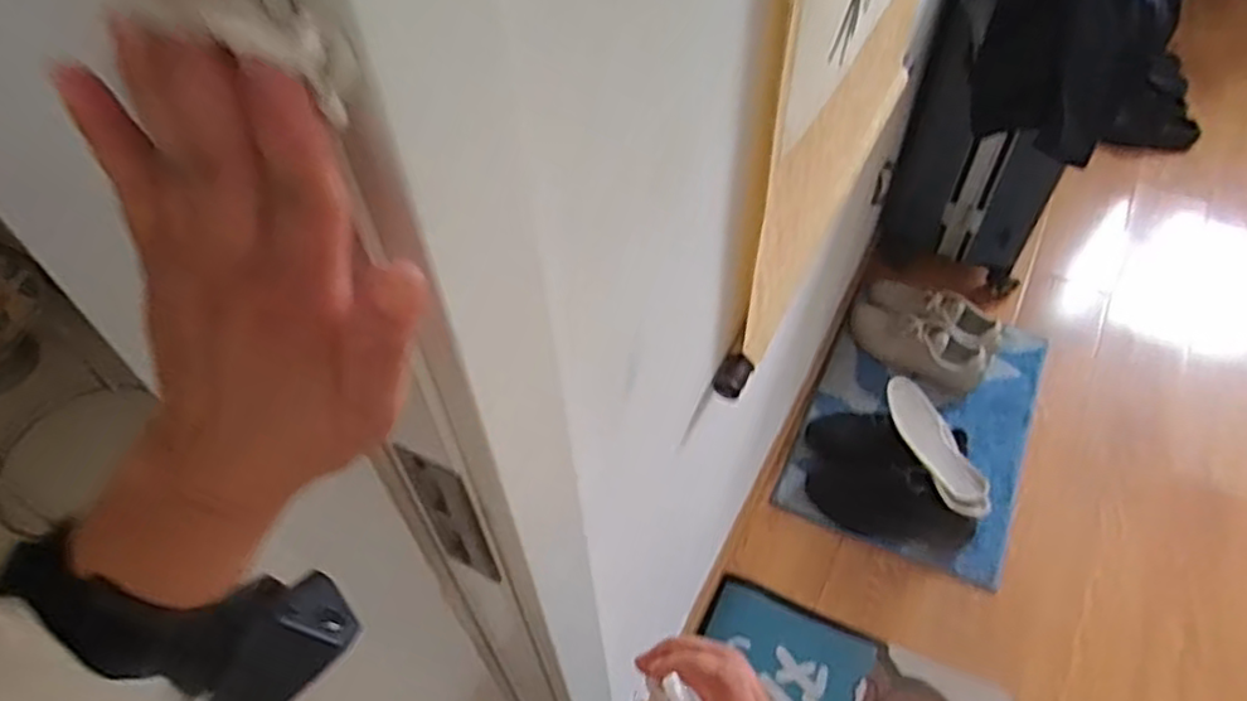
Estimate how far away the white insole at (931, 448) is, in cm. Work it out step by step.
Edges: (888, 380), (985, 517)
Actual span across the line of sight ≈ 29.4 cm
Span in the image = sqrt((985 - 888)^2 + (517 - 380)^2) = 168 px
Focal length ≈ 800 px
Distance from the camera = focal length * actual span / span in the image = 800 * 29.4 / 168 = 140.0 cm
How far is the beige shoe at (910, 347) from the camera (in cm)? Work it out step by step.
Edges: (850, 314), (981, 380)
Actual span across the line of sight ≈ 30.1 cm
Span in the image = sqrt((981 - 850)^2 + (380 - 314)^2) = 147 px
Distance from the camera = focal length * actual span / span in the image = 800 * 30.1 / 147 = 163.8 cm
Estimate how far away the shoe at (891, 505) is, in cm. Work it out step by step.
Edges: (804, 491), (977, 521)
Actual span across the line of sight ≈ 31.2 cm
Span in the image = sqrt((977 - 804)^2 + (521 - 491)^2) = 176 px
Distance from the camera = focal length * actual span / span in the image = 800 * 31.2 / 176 = 141.8 cm
